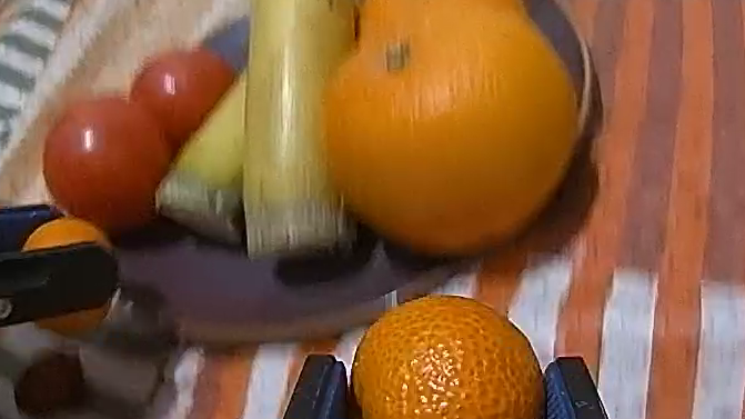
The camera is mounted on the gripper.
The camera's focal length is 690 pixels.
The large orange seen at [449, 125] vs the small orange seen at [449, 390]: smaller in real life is the small orange.
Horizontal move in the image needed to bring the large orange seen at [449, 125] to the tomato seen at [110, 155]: left.
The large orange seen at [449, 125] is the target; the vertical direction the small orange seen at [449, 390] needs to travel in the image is up.
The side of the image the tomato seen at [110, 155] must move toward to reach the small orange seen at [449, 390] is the right.
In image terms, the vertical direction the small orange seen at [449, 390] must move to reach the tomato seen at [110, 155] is up.
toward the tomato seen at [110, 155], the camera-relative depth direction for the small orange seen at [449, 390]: farther
